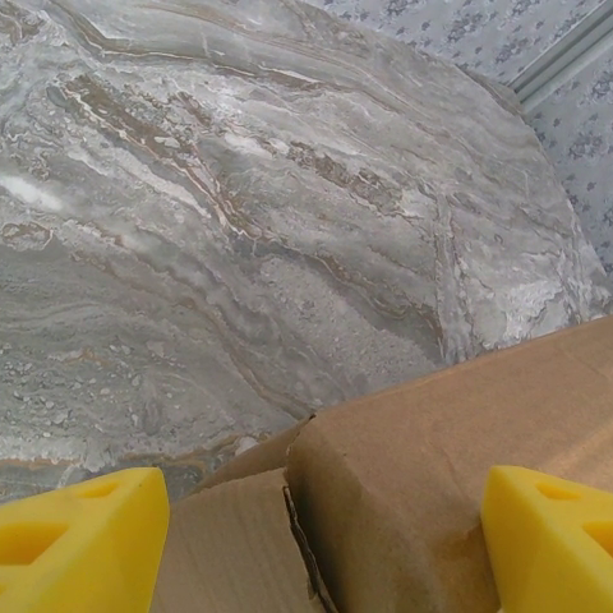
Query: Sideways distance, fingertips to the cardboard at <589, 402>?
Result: 3.3 in right or so.
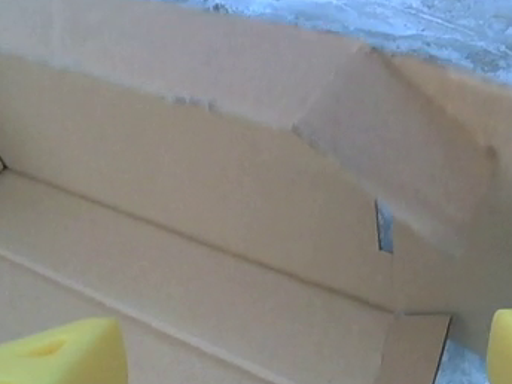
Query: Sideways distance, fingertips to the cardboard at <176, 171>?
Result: 2.4 in left or so.
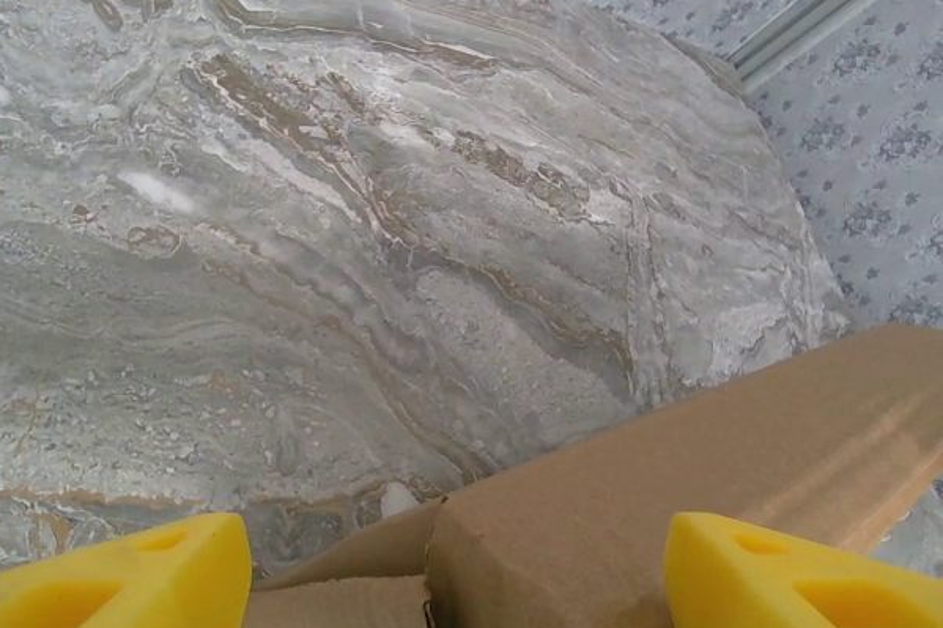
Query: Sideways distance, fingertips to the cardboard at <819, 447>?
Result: 3.9 in right or so.
